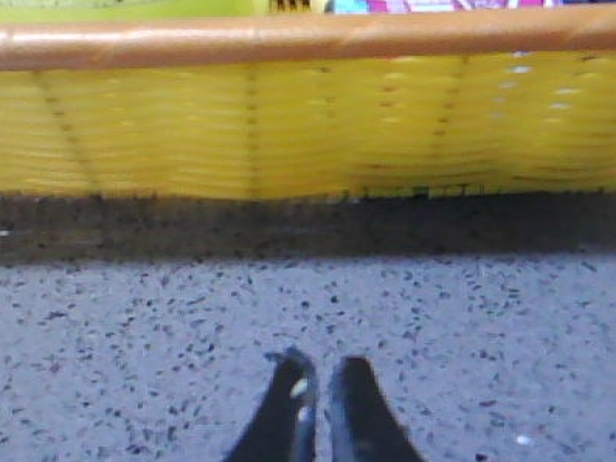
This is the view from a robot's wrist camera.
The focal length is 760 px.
The z-distance from the camera to point (x=121, y=230) is 21.2 cm.
The camera's distance to point (x=477, y=37) comes out to 14.8 cm.
The distance from the camera to point (x=259, y=131) is 17.6 cm.
